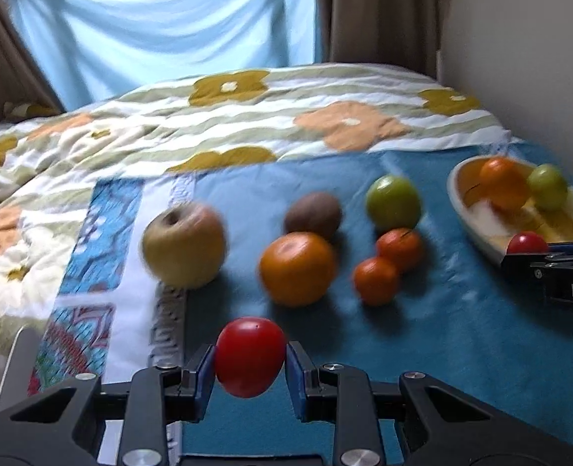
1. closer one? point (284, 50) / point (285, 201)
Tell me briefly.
Point (285, 201), I think.
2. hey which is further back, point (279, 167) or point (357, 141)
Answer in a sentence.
Point (357, 141) is the more distant one.
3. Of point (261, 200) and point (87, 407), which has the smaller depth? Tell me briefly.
Closer: point (87, 407)
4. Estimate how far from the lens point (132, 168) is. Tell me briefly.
Close to 871 millimetres.
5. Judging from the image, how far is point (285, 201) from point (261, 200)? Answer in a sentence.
I'd say 26 millimetres.
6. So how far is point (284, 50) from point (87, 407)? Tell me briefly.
1742 millimetres
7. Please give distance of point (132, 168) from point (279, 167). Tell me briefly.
Close to 570 millimetres.
